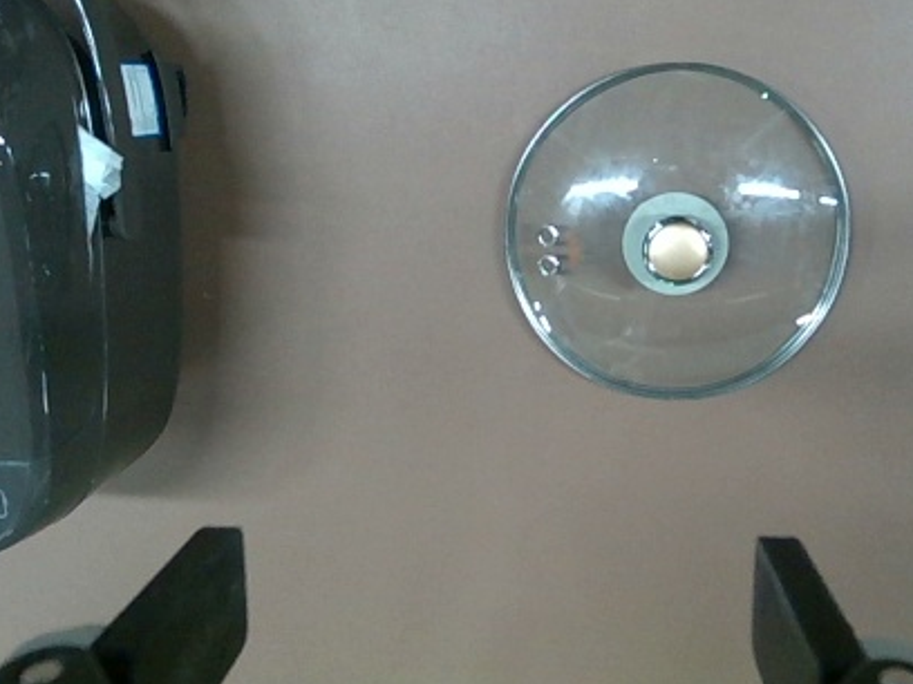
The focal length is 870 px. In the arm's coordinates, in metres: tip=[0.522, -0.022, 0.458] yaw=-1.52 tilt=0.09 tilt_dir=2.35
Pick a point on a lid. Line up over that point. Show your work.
Lid: at (679, 229)
Spot straight below the gripper: (583, 248)
Offset right in the image ≈ 0.063 m
Offset up in the image ≈ 0.020 m
Image right, in the arm's axes = (cos(yaw), sin(yaw)) = (cos(-1.52), sin(-1.52)) = (0.051, -0.999)
Image up, in the arm's axes = (-sin(yaw), cos(yaw)) = (0.999, 0.051)
Move = offset right × image right + offset up × image up = 0.063 × (0.051, -0.999) + 0.020 × (0.999, 0.051) = (0.023, -0.062) m
Goal = tip + move = (0.522, -0.022) + (0.023, -0.062) = (0.545, -0.084) m
Distance to move = √(0.023² + (-0.062)²) = 0.066 m
Lined up before moving (within 0.02 m)? 0.066 ≥ 0.02, so no
